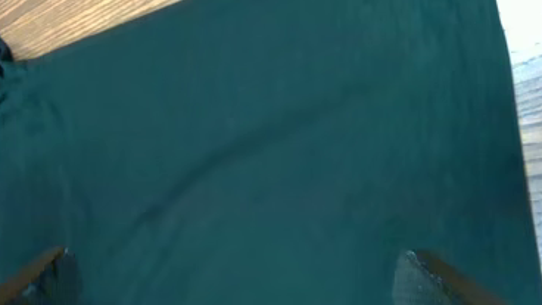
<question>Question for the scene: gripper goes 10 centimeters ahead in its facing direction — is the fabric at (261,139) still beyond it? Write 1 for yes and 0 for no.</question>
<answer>1</answer>
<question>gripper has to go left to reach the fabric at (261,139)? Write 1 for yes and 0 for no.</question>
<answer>0</answer>
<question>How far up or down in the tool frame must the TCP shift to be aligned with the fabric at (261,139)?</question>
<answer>9.7 centimeters down</answer>
